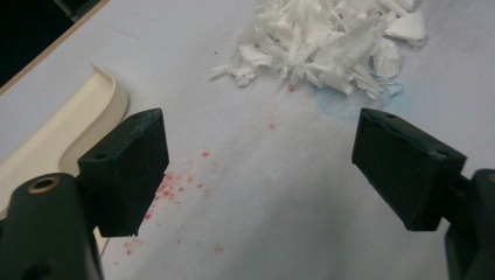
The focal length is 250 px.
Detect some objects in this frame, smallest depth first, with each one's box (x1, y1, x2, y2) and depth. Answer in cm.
1. red crumb: [124, 237, 142, 256], 14.8 cm
2. white plastic shaving: [211, 0, 426, 98], 16.2 cm

